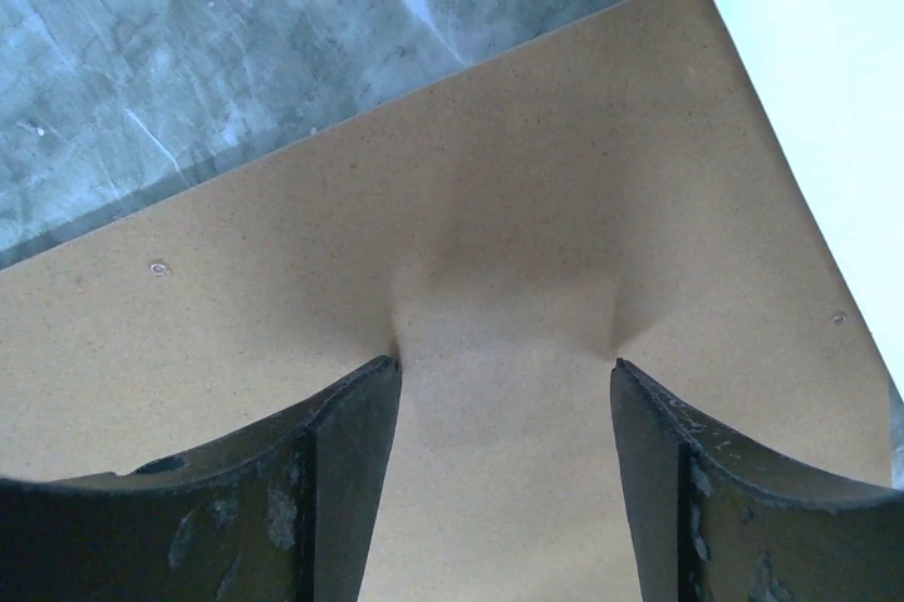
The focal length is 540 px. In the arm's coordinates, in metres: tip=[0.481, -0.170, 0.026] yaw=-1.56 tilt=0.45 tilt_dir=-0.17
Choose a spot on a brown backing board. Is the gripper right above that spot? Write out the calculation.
Brown backing board: at (546, 220)
Going straight down, the gripper lands at: (500, 349)
Error right in the picture ~ 0.012 m
Error up in the picture ~ 0.039 m
Picture right, in the arm's axes = (cos(yaw), sin(yaw)) = (cos(-1.56), sin(-1.56)) = (0.011, -1.000)
Picture up, in the arm's axes = (-sin(yaw), cos(yaw)) = (1.000, 0.011)
Move = error right * picture right + error up * picture up = 0.012 * (0.011, -1.000) + 0.039 * (1.000, 0.011) = (0.039, -0.012) m
New position = tip + move = (0.481, -0.170) + (0.039, -0.012) = (0.520, -0.182) m
Distance to move = sqrt(0.039**2 + (-0.012)**2) = 0.041 m
Lined up (within 0.02 m)? 0.041 >= 0.02, so no
